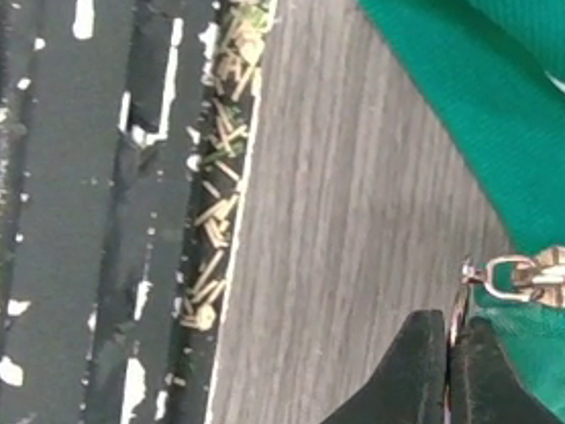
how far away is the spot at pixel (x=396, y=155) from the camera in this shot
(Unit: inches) I'd estimate 8.9 inches.
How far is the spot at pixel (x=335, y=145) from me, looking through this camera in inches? Somewhere near 8.8 inches.
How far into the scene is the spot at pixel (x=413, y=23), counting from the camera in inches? It's roughly 8.3 inches from the lens.
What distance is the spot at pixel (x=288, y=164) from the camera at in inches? Roughly 8.9 inches from the viewpoint.
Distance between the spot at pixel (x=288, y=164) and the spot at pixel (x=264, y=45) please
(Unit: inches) About 1.2 inches apart.
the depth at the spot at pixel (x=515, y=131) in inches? Looks like 8.5 inches.
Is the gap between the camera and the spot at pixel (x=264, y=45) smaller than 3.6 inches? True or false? false
